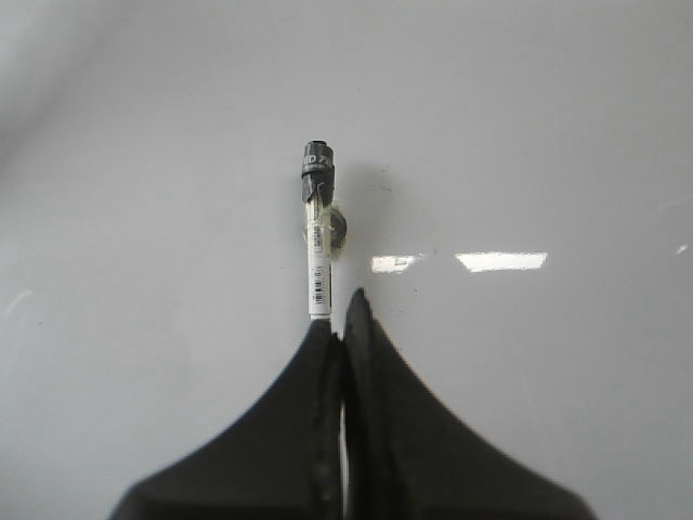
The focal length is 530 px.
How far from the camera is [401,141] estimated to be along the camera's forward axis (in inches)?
14.66

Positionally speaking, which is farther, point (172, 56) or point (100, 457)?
point (172, 56)

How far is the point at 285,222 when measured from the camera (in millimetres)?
363

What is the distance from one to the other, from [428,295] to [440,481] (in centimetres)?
29.9

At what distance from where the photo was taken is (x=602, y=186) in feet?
1.21

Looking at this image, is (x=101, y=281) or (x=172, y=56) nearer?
(x=101, y=281)

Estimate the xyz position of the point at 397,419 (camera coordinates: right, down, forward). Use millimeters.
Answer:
(7, 26, 76)

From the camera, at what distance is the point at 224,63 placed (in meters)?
0.38

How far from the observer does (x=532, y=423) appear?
345 mm

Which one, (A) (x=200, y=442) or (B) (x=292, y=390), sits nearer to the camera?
(B) (x=292, y=390)

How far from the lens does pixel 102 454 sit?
13.37 inches

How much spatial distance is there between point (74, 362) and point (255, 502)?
0.34m

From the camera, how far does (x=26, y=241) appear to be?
35.8 centimetres

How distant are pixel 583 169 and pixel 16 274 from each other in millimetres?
389

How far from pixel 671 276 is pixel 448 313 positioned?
0.498 ft

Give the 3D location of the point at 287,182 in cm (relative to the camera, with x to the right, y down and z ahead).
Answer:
(-4.2, -3.7, 36.7)

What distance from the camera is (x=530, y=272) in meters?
0.36
